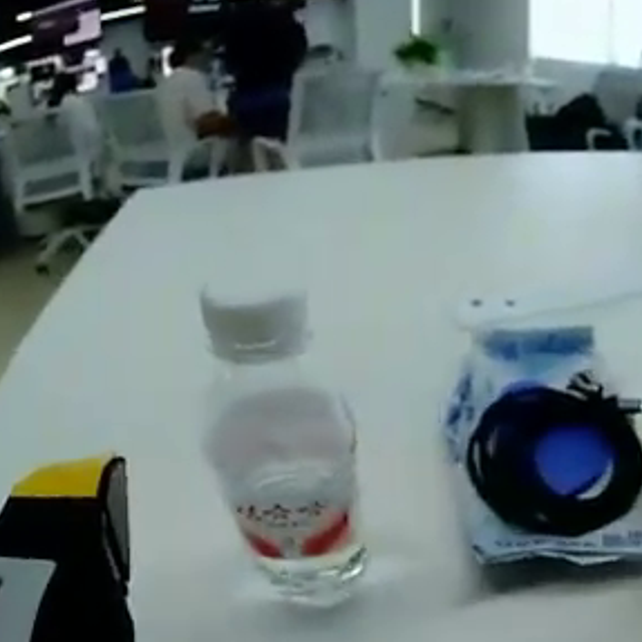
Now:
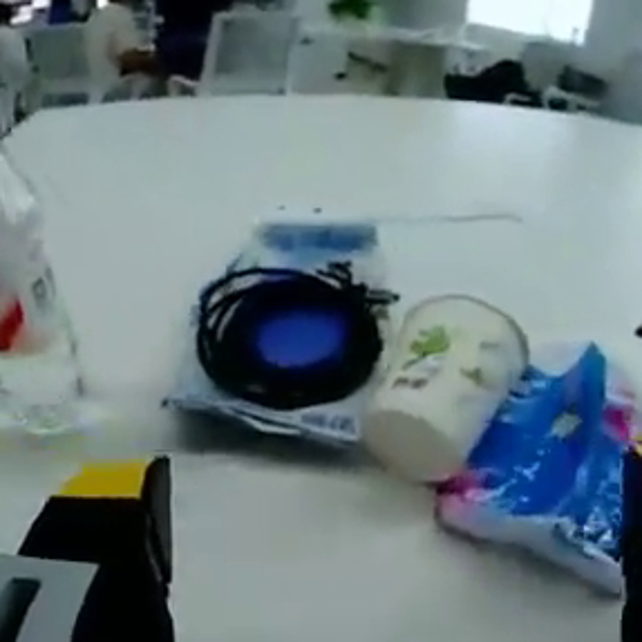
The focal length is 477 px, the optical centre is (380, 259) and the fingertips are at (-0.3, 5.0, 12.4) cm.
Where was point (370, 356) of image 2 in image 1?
[640, 466]
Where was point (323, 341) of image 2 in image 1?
[590, 456]
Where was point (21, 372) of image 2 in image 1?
[325, 566]
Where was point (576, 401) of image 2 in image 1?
out of view
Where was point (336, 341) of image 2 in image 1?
[602, 454]
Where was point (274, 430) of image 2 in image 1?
[593, 562]
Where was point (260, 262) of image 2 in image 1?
[494, 377]
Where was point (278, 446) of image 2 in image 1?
[578, 569]
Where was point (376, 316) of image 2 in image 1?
[632, 425]
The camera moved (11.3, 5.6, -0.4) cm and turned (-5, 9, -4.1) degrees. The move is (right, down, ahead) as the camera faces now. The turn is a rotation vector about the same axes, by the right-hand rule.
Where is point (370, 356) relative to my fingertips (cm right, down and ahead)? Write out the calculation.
Match in image 1: (640, 466)
Lens distortion: too large to triangulate
Depth by eye ~ 27.2 cm
Right of the camera = (x - centre x) * depth / focal length = (370 - 380) * 27.2 / 477 = -0.6 cm
Down from the camera = (y - centre y) * depth / focal length = (356 - 259) * 27.2 / 477 = 5.5 cm
From the fingertips = (right, down, depth) - fingertips = (-0.6, 5.5, 27.2) - (-0.3, 5.0, 12.4) = (-0.3, 0.5, 14.8) cm
Would the fingertips close on that exact spot? no
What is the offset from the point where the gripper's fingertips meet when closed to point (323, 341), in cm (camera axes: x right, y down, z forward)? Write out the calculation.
Match in image 1: (590, 456)
Lens distortion: too large to triangulate
Depth by eye ~ 28.6 cm
Right of the camera = (x - centre x) * depth / focal length = (323 - 380) * 28.6 / 477 = -3.4 cm
Down from the camera = (y - centre y) * depth / focal length = (341 - 259) * 28.6 / 477 = 4.9 cm
From the fingertips = (right, down, depth) - fingertips = (-3.4, 4.9, 28.6) - (-0.3, 5.0, 12.4) = (-3.1, -0.1, 16.2) cm
Would the fingertips close on that exact spot? no
